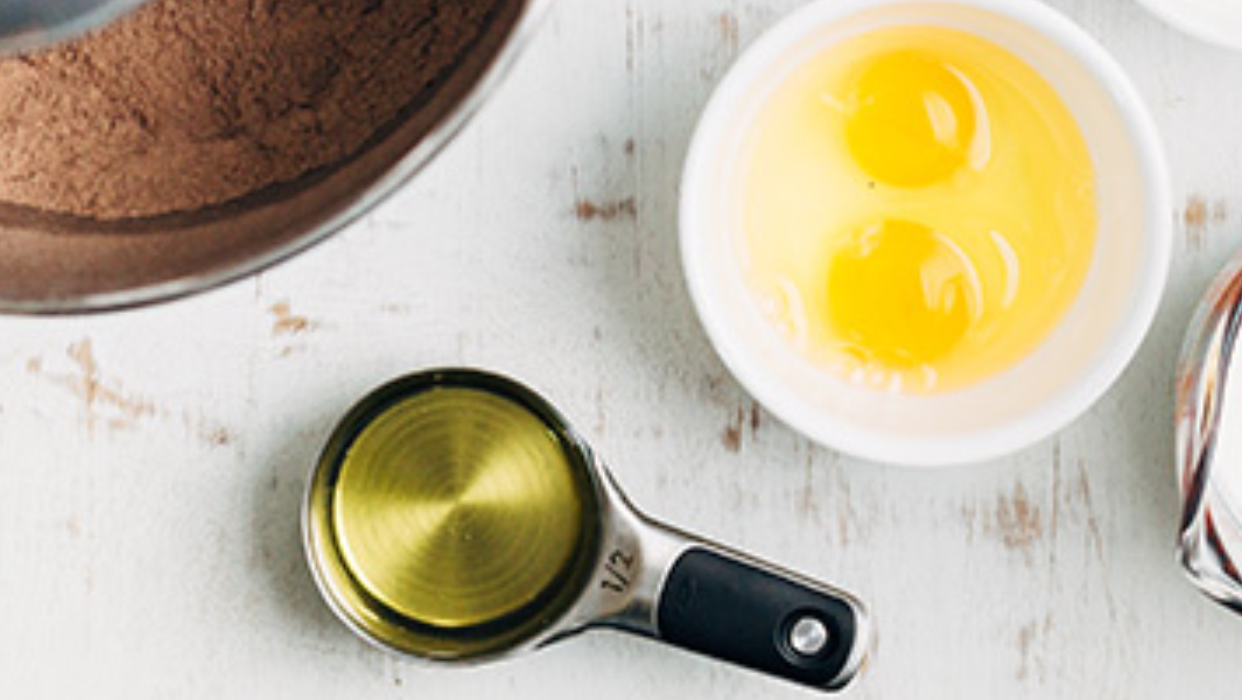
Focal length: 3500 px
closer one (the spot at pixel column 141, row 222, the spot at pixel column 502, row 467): the spot at pixel column 141, row 222
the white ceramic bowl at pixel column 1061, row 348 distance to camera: 75.3cm
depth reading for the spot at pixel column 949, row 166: 76.8cm
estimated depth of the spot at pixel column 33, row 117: 66.0cm
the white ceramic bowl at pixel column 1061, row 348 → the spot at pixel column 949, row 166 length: 4.7cm
